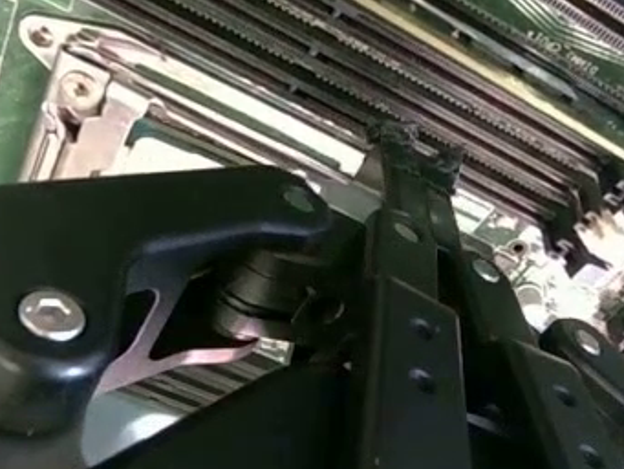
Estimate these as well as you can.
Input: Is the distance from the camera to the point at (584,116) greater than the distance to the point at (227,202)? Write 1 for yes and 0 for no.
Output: 1
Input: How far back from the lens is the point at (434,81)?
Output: 155 millimetres
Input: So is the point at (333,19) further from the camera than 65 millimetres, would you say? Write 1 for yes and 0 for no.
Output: 1
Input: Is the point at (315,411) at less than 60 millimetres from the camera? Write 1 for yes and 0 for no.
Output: 0
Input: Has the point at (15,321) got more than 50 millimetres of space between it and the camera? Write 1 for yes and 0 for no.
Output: 1
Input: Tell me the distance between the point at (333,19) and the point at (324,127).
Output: 29 millimetres
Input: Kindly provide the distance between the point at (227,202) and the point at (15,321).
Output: 39 millimetres
